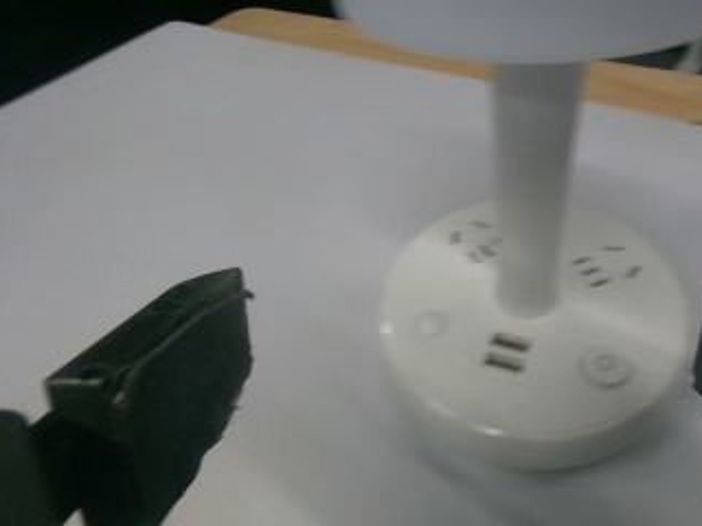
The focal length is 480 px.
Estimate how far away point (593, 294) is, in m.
0.18
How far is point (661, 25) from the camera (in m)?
0.07
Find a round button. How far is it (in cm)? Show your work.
Position in the image: (606, 367)
Edge pixels: (588, 350), (622, 384)
Size in the image = sqrt((622 - 588)^2 + (384 - 350)^2) = 48 px
True size ≈ 1.5 cm
Depth = focal length * true size / size in the image = 480 * 1.5 / 48 = 15.0 cm
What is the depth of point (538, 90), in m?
0.11
